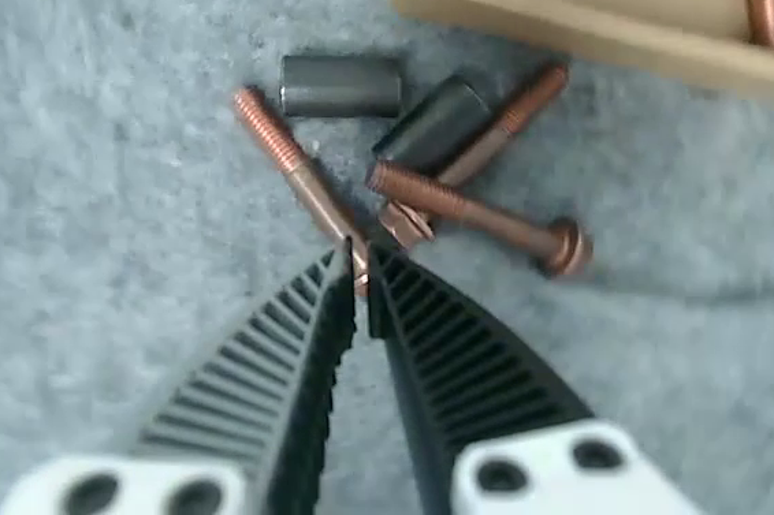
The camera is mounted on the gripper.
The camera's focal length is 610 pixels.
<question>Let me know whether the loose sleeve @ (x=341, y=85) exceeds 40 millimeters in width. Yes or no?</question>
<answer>No</answer>
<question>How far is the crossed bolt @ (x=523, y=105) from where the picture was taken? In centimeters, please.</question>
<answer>18.5 centimeters</answer>
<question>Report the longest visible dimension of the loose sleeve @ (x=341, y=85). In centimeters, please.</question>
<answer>3.5 centimeters</answer>
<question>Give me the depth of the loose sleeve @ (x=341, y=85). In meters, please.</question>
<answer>0.175 meters</answer>
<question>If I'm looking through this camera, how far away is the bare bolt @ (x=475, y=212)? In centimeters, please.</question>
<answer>17.8 centimeters</answer>
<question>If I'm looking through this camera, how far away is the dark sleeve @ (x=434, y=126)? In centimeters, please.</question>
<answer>17.9 centimeters</answer>
